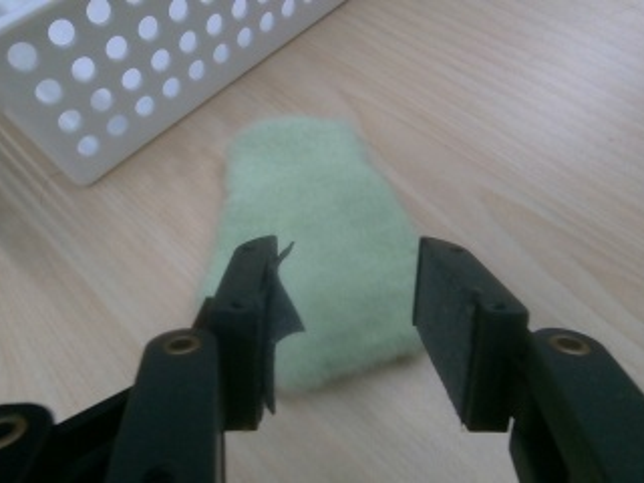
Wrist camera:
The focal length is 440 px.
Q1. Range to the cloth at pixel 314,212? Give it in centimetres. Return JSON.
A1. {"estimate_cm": 18.3}

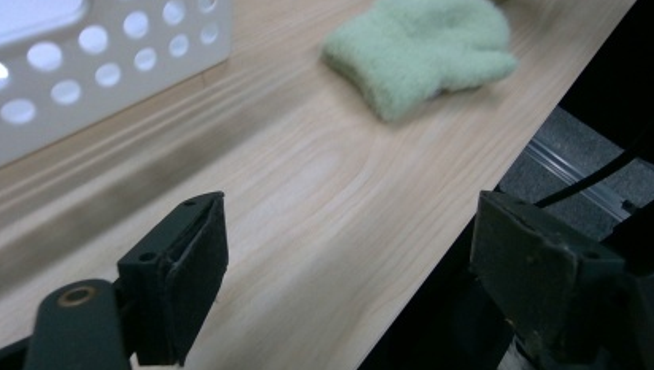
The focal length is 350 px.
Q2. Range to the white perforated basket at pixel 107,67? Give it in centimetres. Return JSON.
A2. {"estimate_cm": 12.2}

